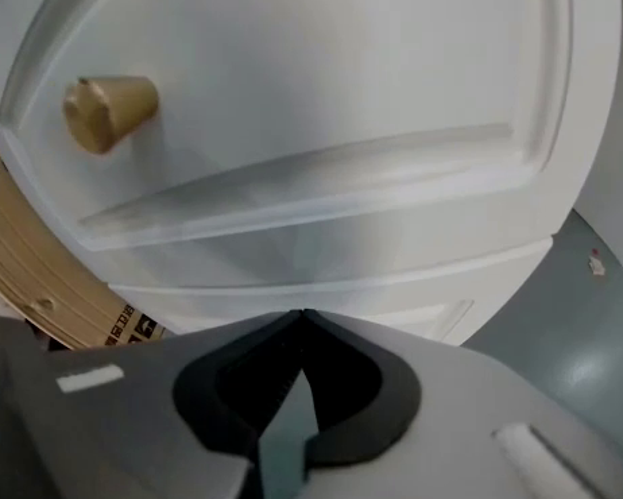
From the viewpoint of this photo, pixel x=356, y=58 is 33 mm away.
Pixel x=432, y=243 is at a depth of 80 mm.
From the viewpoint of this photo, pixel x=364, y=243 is 80 mm away.
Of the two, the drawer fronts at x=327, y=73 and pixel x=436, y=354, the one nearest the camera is the drawer fronts at x=327, y=73.
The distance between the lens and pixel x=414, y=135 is 48 mm.
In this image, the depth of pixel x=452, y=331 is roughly 185 mm.
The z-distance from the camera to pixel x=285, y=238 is 81 mm.
